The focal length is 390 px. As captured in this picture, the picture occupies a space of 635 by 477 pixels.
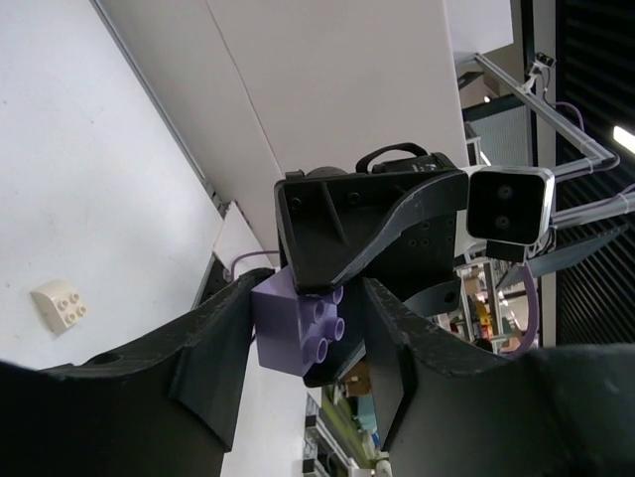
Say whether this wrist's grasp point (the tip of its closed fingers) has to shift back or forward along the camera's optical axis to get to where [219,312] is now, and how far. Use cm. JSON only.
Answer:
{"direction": "back", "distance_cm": 4.4}

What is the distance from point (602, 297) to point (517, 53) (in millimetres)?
2600

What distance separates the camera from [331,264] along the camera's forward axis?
5.70 inches

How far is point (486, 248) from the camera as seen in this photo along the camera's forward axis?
247mm

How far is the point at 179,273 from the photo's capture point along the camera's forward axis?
64.7cm

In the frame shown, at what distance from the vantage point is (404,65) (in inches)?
29.69

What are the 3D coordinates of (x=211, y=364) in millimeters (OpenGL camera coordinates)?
(-27, -29, -95)

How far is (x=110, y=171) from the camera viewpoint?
21.66 inches

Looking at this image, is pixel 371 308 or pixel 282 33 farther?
pixel 282 33

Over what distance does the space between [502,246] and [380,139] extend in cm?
64.7

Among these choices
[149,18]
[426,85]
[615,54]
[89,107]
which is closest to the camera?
[89,107]

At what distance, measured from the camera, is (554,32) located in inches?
140.30

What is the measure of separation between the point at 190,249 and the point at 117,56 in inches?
13.49

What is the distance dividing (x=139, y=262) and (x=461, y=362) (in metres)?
0.569

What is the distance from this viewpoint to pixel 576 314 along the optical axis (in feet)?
14.561

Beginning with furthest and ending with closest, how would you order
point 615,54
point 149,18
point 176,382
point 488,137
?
1. point 488,137
2. point 615,54
3. point 149,18
4. point 176,382

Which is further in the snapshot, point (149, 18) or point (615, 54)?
point (615, 54)

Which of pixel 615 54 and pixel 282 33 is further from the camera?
pixel 615 54

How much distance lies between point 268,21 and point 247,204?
1.297ft

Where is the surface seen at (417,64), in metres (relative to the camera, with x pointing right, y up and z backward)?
(0.189, 0.352, -0.755)

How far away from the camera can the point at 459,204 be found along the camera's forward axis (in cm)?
20.8

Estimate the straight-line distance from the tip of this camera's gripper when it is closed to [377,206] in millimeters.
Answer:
73

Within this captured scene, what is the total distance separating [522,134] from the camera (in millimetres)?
4143

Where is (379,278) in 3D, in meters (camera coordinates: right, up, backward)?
(0.034, -0.020, -0.223)

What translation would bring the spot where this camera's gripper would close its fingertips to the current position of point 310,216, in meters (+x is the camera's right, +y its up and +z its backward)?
(0.001, 0.030, -0.039)

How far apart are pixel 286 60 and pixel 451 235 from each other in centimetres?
63.5

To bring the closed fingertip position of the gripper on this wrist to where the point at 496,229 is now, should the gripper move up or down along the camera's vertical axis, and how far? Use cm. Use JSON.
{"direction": "up", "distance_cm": 2.5}
